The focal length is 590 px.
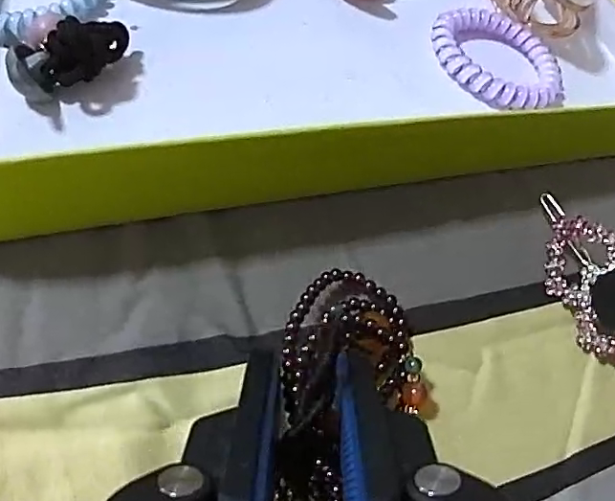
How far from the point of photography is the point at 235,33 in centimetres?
19.2

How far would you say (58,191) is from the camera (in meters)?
0.127

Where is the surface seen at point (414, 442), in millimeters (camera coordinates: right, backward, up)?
(17, -91, -31)

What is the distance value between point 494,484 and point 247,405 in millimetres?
73

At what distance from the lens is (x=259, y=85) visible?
18.1 cm

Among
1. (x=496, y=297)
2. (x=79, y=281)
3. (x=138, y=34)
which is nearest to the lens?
(x=79, y=281)

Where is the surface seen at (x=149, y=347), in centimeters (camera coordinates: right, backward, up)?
(-3.7, -13.5, -2.3)

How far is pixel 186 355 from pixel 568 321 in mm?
108

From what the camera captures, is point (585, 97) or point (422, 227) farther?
point (585, 97)

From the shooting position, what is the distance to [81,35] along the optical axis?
0.505 ft

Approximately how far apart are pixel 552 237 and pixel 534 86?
66 millimetres

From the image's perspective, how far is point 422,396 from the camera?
0.140m

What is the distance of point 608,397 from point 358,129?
0.340ft

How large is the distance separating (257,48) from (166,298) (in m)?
0.095

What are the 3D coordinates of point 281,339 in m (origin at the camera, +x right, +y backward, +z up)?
(-0.006, -0.142, -0.022)

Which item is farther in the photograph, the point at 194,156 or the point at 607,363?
the point at 607,363

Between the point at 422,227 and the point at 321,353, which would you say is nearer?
the point at 321,353

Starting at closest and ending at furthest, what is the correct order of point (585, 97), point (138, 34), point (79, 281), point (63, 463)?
point (63, 463)
point (79, 281)
point (138, 34)
point (585, 97)

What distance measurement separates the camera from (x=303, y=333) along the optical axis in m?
0.131

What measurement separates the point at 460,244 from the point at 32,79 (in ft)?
0.436

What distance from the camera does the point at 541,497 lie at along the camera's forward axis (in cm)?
13.2

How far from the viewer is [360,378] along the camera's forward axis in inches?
4.24

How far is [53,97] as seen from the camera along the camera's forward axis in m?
0.163
